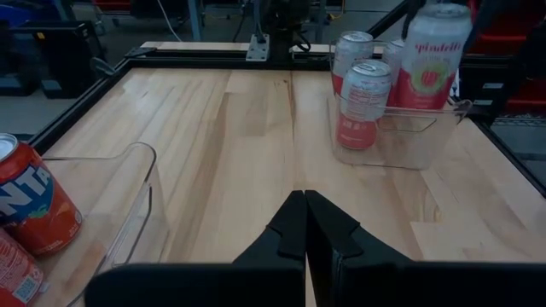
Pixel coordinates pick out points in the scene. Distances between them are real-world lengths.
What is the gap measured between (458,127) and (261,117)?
1.166 ft

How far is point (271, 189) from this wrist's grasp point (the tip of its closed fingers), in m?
0.269

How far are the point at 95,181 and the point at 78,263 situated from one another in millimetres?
129

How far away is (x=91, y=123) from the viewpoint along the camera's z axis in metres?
0.492

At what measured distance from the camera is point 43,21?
6.897 ft

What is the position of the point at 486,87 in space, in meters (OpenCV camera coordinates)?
(0.521, -0.169, 0.672)

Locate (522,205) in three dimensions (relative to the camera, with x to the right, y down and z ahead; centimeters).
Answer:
(32.5, 6.5, 35.9)

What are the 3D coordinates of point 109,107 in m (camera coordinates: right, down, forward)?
(-0.320, -0.093, 0.530)

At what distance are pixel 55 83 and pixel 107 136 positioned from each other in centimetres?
238.6

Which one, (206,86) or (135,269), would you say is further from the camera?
(206,86)

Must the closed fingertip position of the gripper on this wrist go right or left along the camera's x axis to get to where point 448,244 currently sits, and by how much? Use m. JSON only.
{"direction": "right", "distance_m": 0.189}

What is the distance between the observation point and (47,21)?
2.103 metres

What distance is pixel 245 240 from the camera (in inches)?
12.51

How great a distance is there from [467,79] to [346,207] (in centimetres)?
54.7

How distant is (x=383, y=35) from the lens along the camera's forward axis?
24.87 inches

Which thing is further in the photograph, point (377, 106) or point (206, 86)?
point (206, 86)

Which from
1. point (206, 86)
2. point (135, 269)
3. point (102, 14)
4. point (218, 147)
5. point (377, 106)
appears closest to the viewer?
point (135, 269)

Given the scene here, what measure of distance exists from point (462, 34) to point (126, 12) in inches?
140.23

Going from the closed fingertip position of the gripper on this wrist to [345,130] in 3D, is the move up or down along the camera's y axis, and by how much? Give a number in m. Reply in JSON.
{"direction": "up", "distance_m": 0.055}

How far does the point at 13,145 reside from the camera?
24.5cm

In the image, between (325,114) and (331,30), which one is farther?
(331,30)

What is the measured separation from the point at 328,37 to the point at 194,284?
3.422 m

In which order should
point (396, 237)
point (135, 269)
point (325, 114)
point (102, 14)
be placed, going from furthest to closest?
point (102, 14) → point (325, 114) → point (396, 237) → point (135, 269)

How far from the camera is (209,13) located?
11.814 feet

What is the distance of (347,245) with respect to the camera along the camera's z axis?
0.064 meters

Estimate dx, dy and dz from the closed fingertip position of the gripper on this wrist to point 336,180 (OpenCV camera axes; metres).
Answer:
(0.077, 0.016, 0.282)

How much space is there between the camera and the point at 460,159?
0.425 meters
